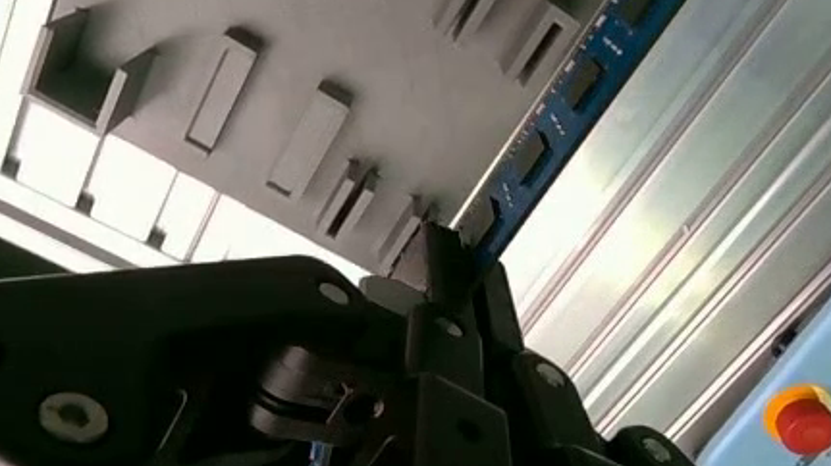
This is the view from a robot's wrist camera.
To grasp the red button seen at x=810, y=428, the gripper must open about 3.0 centimetres.
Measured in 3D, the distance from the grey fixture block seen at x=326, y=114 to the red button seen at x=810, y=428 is 28.7 centimetres.
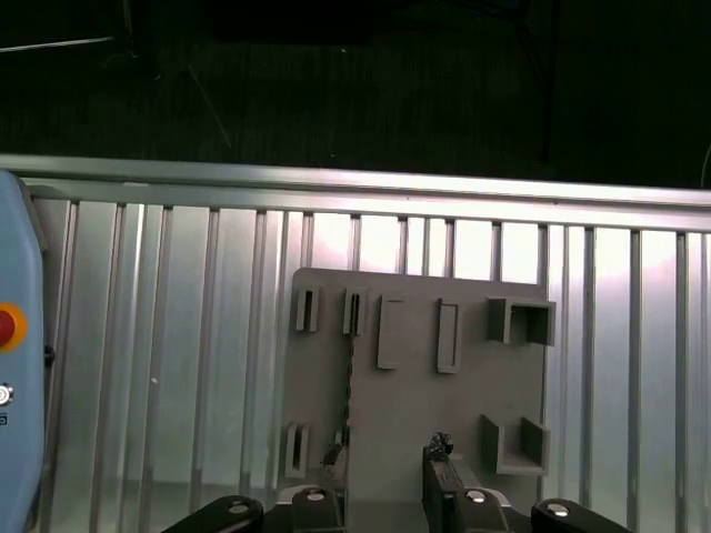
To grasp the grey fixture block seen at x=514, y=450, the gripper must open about 4.9 centimetres.
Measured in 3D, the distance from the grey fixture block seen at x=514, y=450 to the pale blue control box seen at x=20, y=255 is 41.0 centimetres.
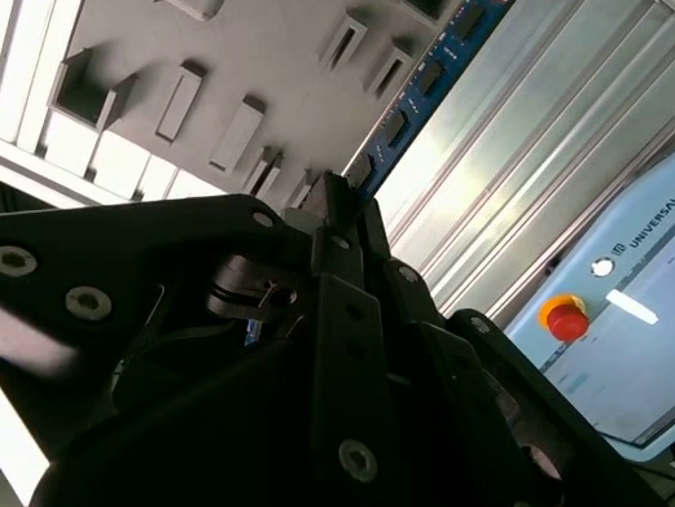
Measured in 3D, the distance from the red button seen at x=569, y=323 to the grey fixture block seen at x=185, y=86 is 33.4 centimetres.
